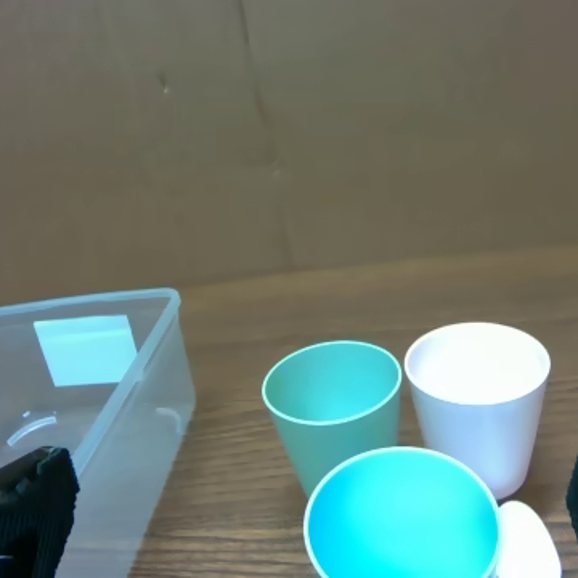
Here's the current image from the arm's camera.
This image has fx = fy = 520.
Vertical direction from the tool axis to the teal bowl seen at [403, 506] in wrist view ... down
the container seen at [60, 371] L-R distance from jaws (cm; use signs: + is right) ... -21
the teal bowl seen at [403, 506] z-depth (cm) ... 24
the teal cup seen at [331, 386] forward separation from the jaw tips along the approach axis (cm) ... 20
the teal cup seen at [331, 386] left-right offset from the gripper axis (cm; use signs: + is right) ... 1
